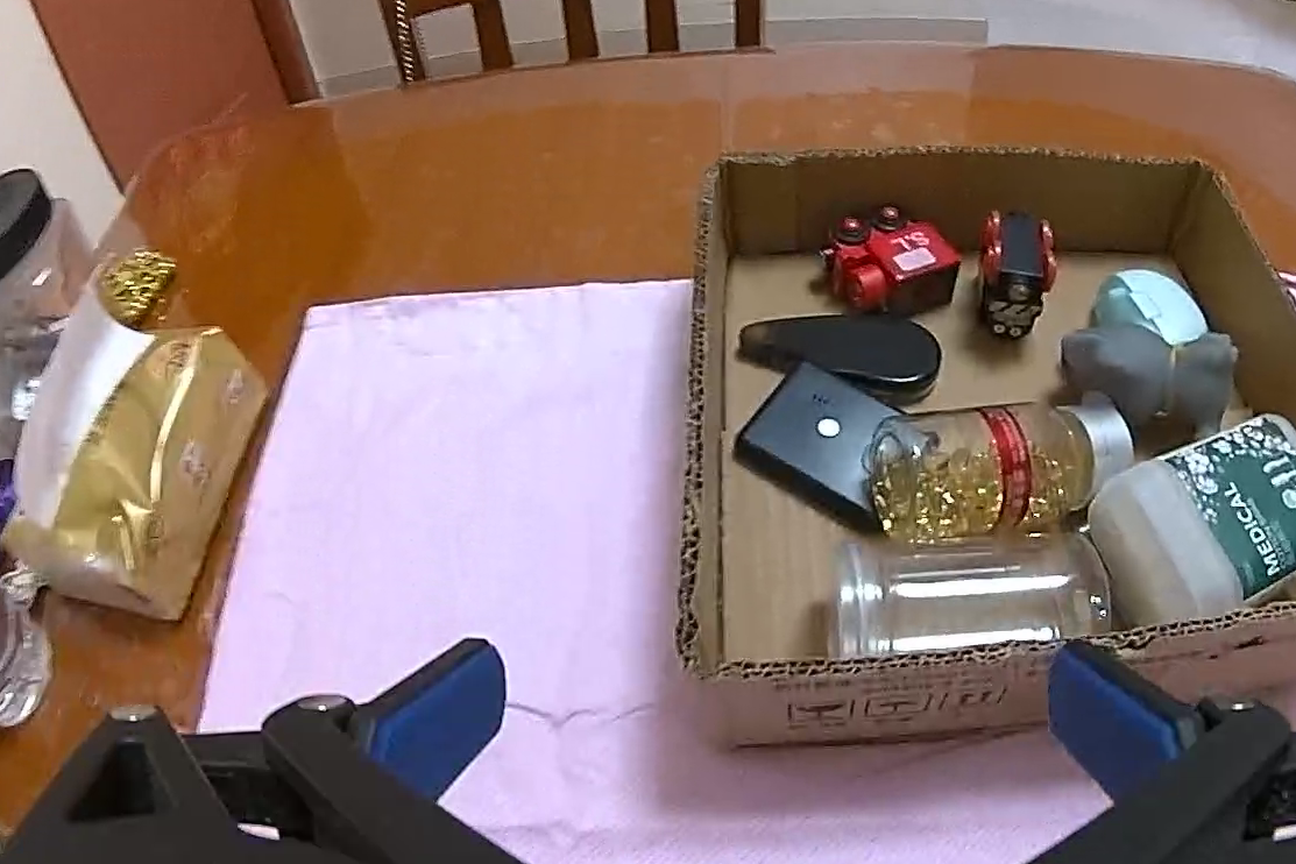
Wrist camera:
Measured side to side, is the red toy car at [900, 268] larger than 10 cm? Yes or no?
no

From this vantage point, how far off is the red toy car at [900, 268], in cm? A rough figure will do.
Close to 38 cm.

